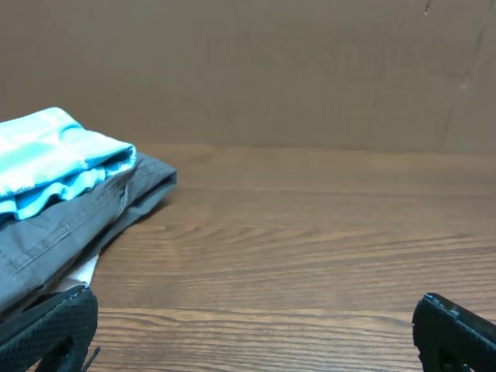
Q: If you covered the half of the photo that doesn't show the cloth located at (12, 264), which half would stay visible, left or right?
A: Left.
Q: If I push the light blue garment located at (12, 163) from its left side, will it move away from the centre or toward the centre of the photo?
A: Toward the centre.
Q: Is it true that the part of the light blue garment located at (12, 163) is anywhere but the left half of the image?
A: No.
